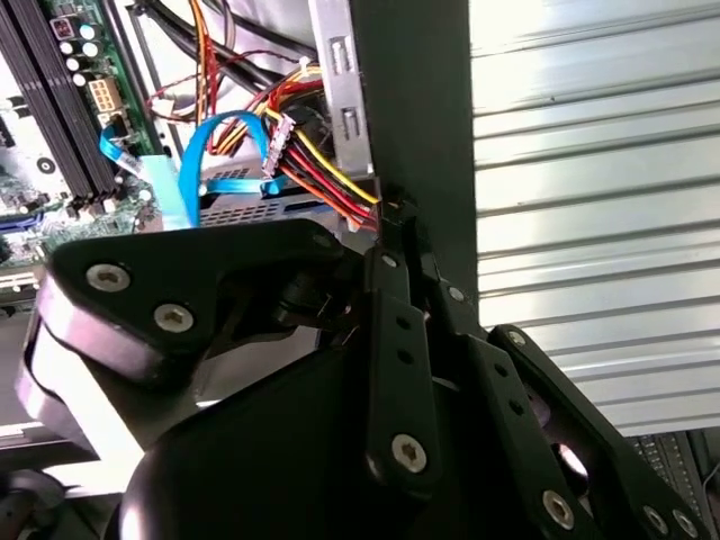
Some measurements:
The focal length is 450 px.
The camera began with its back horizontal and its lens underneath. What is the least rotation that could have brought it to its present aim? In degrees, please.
30°

